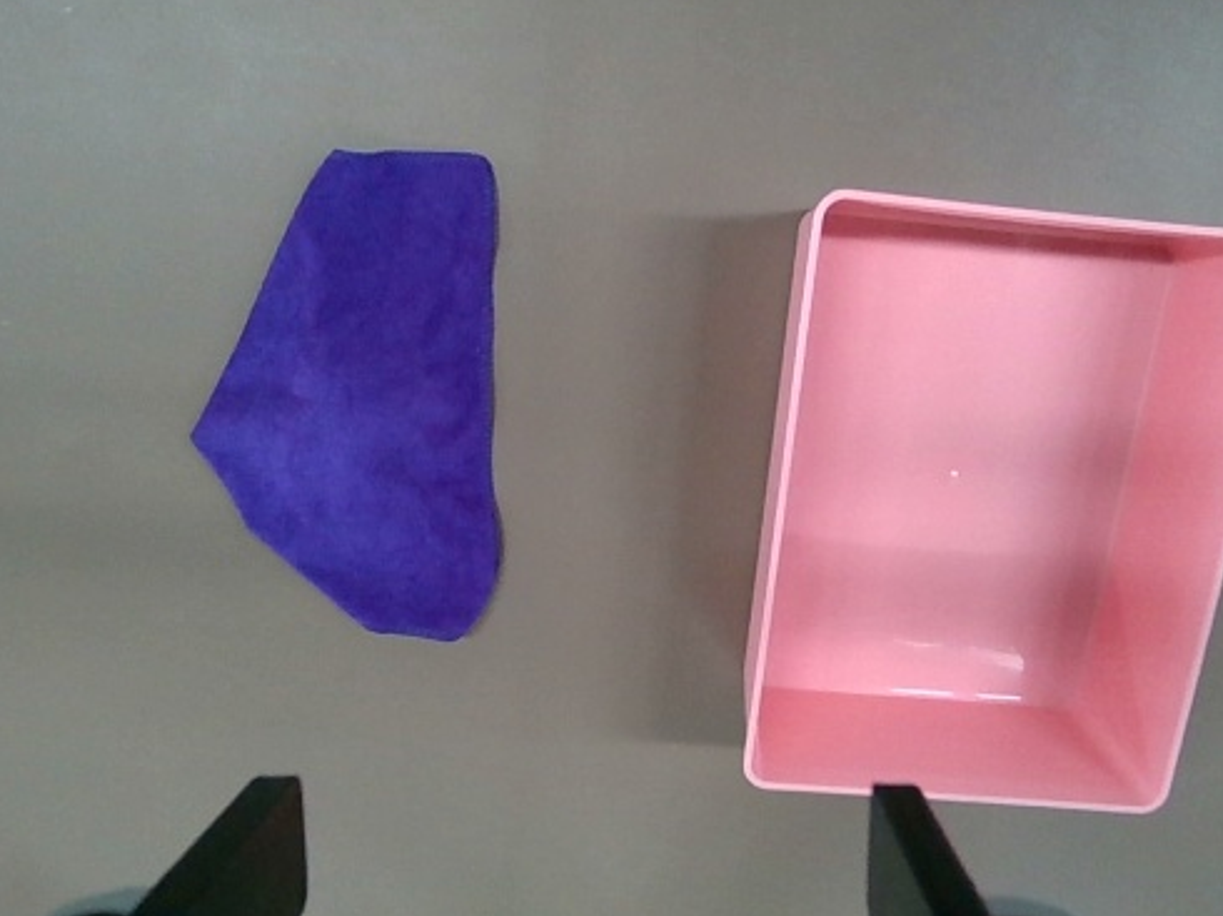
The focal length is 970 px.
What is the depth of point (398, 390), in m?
0.57
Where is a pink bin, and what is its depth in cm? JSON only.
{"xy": [1022, 403], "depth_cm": 57.5}
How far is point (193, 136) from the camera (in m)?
0.53
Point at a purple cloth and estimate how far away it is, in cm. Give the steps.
Pixel: (345, 423)
Edge pixels: (343, 153), (346, 610)
Size in pixels = sqrt((346 - 343)^2 + (610 - 153)^2) = 457 px
Actual size: about 27.4 cm
Distance from the camera = focal length * actual size / size in pixels = 970 * 27.4 / 457 = 58.2 cm
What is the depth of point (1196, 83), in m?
0.53
